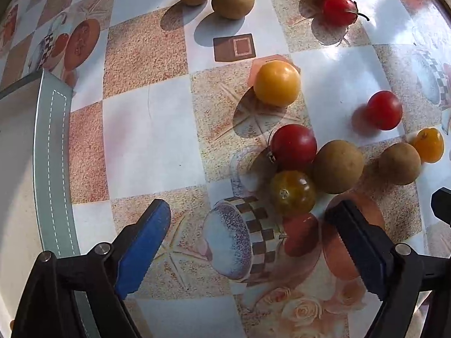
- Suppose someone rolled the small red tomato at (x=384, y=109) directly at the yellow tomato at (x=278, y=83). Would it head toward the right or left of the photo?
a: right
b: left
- b
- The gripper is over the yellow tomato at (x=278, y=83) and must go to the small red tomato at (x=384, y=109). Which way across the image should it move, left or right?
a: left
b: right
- b
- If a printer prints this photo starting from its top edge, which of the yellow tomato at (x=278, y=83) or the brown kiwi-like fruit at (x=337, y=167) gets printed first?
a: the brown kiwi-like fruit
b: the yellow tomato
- b
